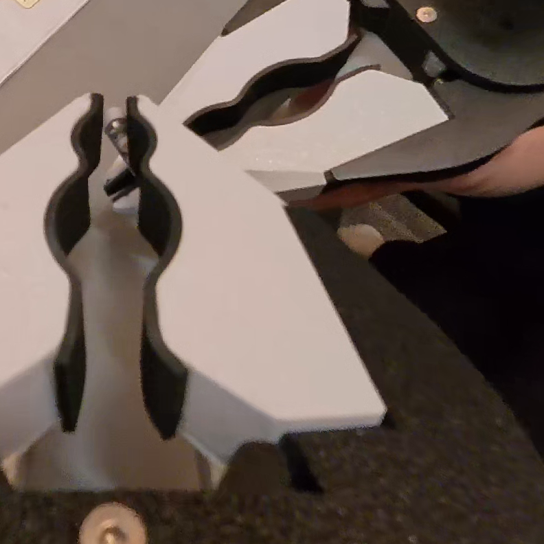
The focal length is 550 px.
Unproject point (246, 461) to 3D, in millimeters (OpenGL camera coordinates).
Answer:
(-4, -20, -66)

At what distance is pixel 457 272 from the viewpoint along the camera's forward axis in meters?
0.312

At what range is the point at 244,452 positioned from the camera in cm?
6.7

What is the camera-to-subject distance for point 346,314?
8.5 cm

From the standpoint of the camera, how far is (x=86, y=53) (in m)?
0.218

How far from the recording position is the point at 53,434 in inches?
6.49

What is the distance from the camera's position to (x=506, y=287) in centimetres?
29.3

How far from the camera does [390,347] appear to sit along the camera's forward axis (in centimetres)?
8.3

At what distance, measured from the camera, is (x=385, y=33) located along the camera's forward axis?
0.638 ft

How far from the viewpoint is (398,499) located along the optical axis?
0.224 feet
